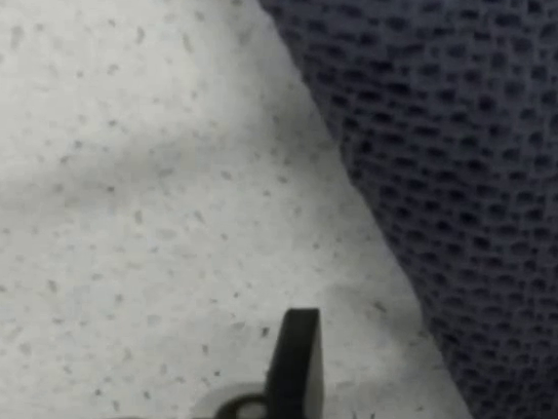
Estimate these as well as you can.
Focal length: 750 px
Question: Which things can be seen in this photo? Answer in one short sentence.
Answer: A dark textured cloth, a pale speckled surface and a black gripper part are in view.

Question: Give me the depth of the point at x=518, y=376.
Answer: 6.5 in

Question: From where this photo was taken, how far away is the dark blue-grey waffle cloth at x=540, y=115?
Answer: 5.5 in

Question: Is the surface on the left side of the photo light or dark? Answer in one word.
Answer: Light

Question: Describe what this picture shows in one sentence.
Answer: A close-up view shows a dark blue-grey waffle-textured cloth lying on a whitish speckled surface, with a black part of what looks like a gripper at the bottom edge.

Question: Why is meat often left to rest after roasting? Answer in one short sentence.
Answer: Resting helps the meat keep its juices when it is cut.

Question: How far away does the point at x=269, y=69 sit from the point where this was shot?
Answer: 6.5 in

